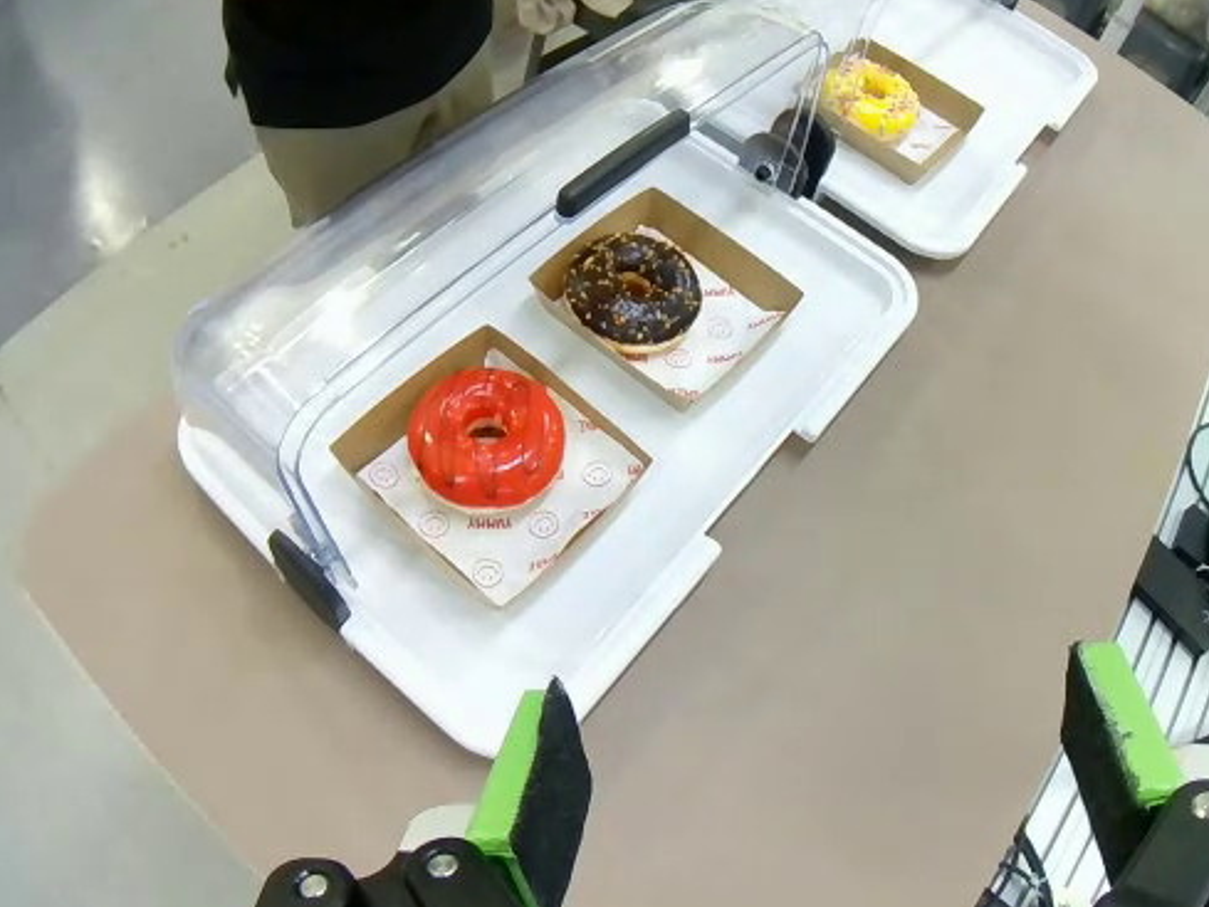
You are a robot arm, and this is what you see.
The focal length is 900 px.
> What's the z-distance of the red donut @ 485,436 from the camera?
51.3 centimeters
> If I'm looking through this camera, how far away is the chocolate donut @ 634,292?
59.3 centimeters
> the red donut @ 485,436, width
9.2 centimeters
